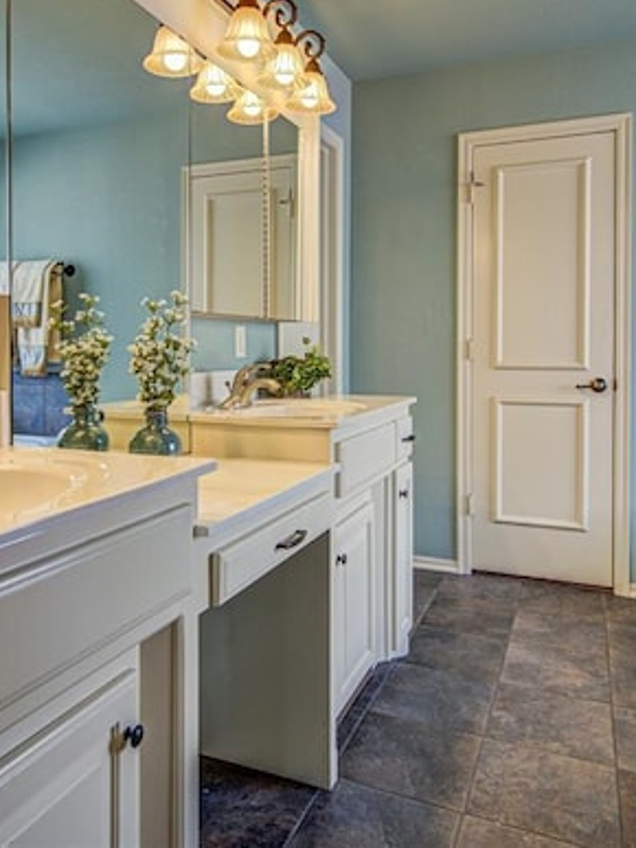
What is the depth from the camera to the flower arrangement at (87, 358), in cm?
147.7
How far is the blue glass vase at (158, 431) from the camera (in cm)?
161.5
